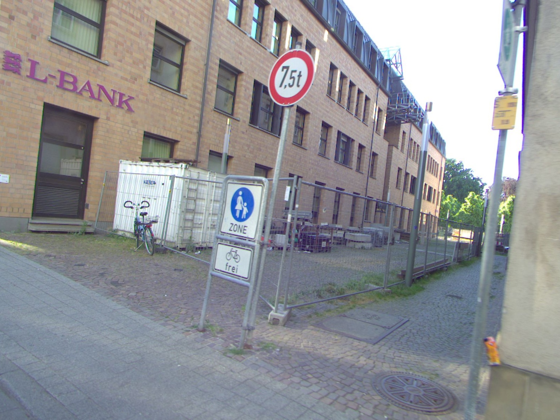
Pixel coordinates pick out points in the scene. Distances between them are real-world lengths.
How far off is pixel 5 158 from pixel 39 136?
1019 mm

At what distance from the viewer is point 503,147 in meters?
2.10

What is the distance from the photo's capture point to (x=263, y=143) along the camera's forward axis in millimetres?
17640

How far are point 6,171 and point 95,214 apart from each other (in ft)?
8.25

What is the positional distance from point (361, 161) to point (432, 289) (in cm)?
2059

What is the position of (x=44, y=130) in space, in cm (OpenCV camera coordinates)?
(-680, -221, 1049)

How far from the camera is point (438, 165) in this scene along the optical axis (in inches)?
2009

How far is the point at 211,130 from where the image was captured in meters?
14.8

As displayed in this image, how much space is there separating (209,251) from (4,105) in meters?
6.31

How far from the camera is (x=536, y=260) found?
2.02 m

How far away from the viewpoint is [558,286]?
1954 mm

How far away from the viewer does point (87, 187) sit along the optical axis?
37.5 feet

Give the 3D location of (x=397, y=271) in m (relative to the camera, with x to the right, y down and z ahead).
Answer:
(3.81, 1.92, 10.91)

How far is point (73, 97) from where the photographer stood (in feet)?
34.9

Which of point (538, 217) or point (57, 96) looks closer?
point (538, 217)

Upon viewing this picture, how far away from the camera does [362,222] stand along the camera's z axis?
1136 inches

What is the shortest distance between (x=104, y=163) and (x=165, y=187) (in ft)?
9.29

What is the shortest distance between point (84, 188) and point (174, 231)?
3.84 m

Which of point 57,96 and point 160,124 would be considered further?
point 160,124

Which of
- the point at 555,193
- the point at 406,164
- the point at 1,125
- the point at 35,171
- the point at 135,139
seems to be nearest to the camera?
the point at 555,193

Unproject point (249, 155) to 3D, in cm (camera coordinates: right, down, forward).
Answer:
(-147, -253, 1688)

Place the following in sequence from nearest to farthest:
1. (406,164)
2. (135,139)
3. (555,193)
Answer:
(555,193)
(135,139)
(406,164)

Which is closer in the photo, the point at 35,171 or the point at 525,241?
the point at 525,241
